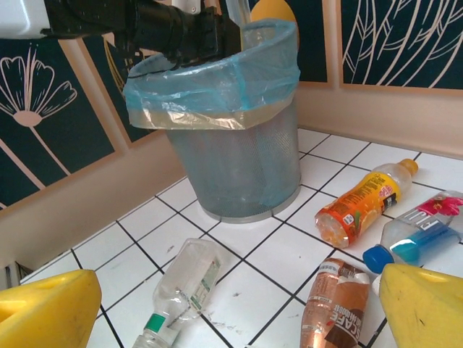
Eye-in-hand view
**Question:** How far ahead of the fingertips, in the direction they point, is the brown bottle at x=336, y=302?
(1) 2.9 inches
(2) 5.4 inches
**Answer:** 2

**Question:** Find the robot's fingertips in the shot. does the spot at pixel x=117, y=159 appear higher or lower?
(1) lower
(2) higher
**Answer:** 2

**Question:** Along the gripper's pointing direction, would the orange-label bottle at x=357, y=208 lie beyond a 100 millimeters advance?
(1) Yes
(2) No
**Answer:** 1

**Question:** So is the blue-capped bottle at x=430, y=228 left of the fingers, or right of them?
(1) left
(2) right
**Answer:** 2

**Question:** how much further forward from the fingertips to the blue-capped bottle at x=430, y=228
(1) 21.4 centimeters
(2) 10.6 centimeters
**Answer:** 1

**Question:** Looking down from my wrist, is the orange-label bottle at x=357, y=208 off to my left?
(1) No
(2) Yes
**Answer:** 1

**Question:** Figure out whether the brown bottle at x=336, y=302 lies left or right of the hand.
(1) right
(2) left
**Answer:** 1

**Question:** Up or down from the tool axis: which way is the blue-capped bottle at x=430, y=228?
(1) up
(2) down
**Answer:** 2

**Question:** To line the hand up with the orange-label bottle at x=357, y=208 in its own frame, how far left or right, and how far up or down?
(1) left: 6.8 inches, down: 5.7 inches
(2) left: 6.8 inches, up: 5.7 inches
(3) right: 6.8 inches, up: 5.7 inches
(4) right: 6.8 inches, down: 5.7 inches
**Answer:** 4

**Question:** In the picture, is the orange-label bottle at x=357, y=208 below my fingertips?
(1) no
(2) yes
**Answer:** 1

